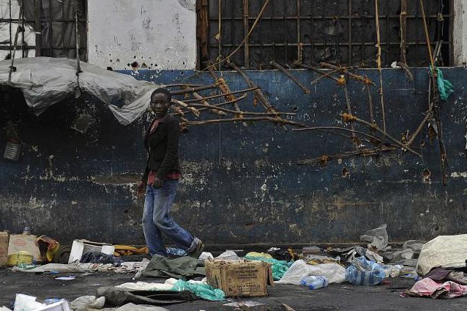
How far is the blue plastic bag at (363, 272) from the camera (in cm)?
1625.0
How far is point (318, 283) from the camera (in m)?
15.867
